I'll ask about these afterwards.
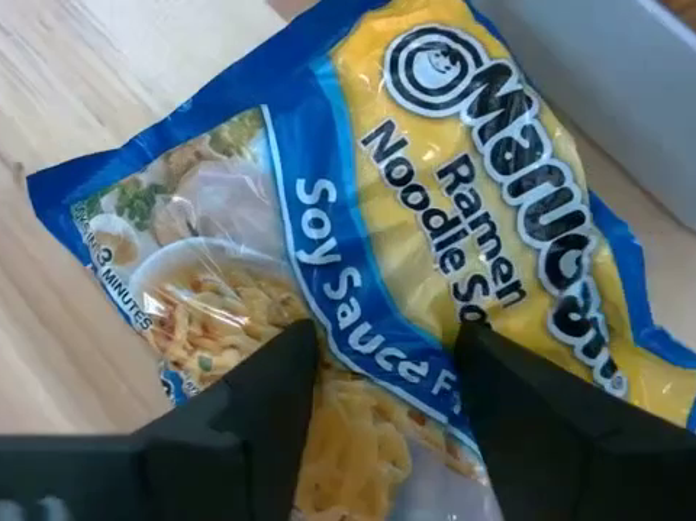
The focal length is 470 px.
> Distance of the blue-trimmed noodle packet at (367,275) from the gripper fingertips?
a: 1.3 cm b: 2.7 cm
b: 2.7 cm
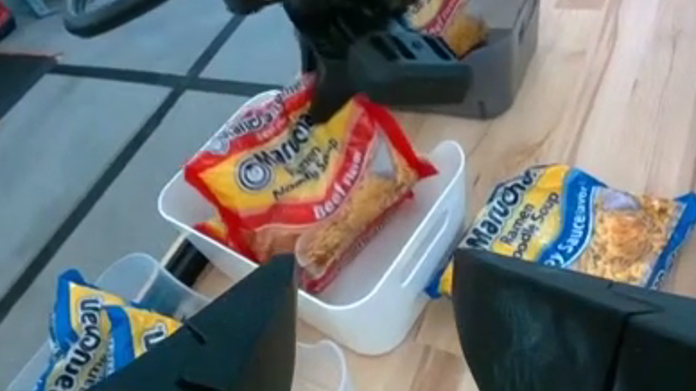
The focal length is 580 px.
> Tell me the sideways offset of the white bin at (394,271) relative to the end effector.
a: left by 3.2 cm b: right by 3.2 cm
b: right by 3.2 cm
